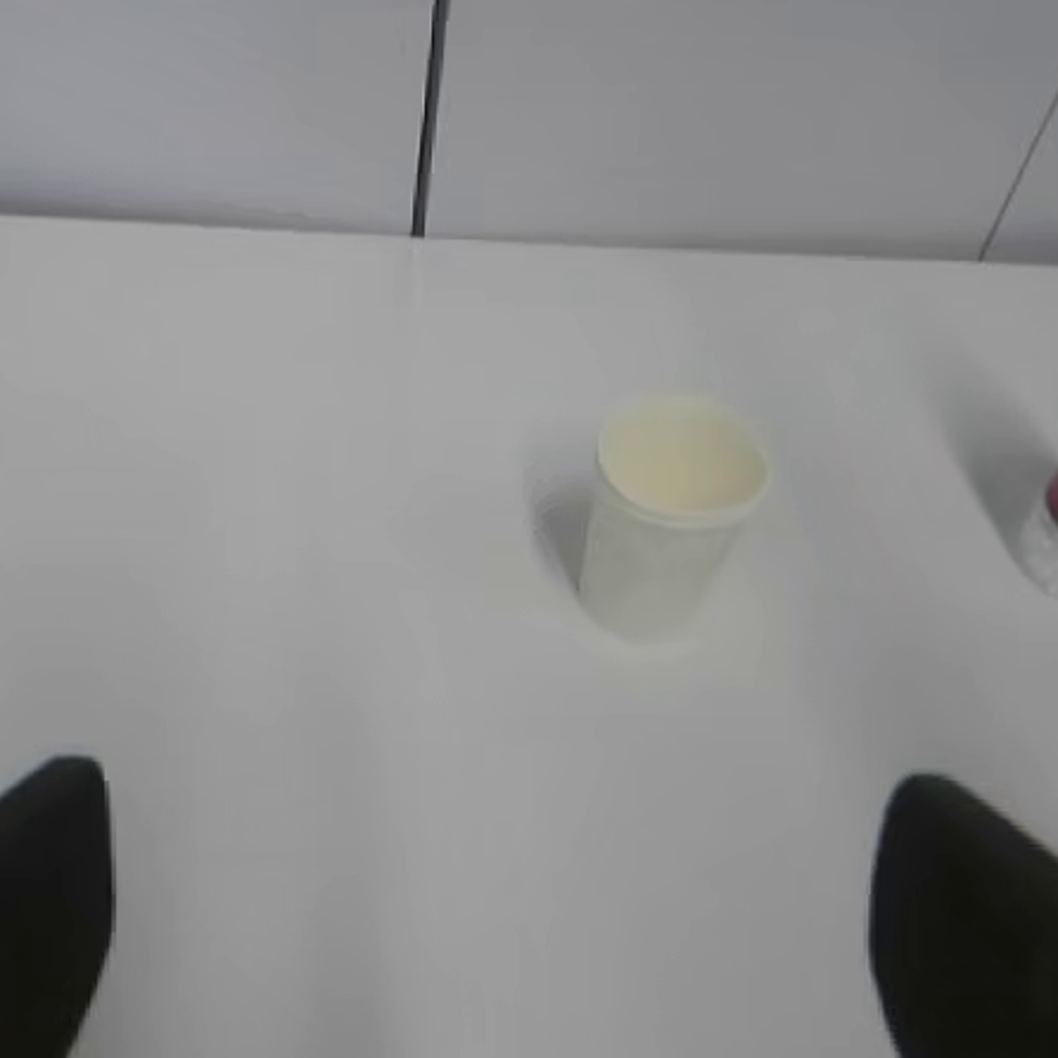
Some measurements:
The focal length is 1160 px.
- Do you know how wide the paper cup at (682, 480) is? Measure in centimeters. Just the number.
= 6
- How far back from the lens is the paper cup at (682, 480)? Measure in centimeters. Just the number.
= 50
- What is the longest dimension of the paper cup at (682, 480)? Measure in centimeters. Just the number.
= 10
